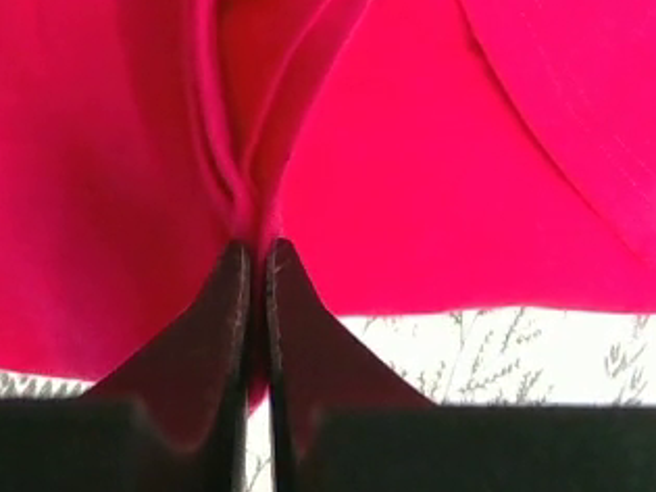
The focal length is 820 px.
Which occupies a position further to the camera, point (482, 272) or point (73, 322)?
point (482, 272)

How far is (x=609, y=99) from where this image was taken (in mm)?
255

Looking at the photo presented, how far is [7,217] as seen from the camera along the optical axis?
19.3cm

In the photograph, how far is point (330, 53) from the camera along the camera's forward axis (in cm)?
18.4

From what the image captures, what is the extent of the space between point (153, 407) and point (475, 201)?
19.0cm

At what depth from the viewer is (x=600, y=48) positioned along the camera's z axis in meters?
0.246

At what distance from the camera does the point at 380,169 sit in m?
0.238

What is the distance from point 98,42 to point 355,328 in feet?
0.395

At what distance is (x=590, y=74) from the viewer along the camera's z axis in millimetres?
249

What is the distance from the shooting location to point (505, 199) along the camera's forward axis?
0.850ft

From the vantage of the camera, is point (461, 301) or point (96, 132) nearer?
point (96, 132)

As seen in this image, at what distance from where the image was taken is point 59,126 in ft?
0.628

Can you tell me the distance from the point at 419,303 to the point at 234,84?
10.6 cm

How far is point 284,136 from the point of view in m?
0.173

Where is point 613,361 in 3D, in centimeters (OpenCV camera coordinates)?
(10.5, 4.2, 31.7)

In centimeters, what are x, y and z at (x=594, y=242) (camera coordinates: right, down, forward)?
(8.8, -0.2, 28.0)

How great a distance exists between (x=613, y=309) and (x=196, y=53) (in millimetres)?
186

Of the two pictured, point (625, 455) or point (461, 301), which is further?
point (461, 301)

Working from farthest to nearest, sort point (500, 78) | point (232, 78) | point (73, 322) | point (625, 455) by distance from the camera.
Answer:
point (500, 78), point (73, 322), point (232, 78), point (625, 455)

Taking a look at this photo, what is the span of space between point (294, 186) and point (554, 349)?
128 mm

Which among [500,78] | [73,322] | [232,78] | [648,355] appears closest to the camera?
[232,78]

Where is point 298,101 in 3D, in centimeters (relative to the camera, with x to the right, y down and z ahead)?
(-0.6, -3.2, 17.6)

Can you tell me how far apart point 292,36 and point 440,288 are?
108 mm
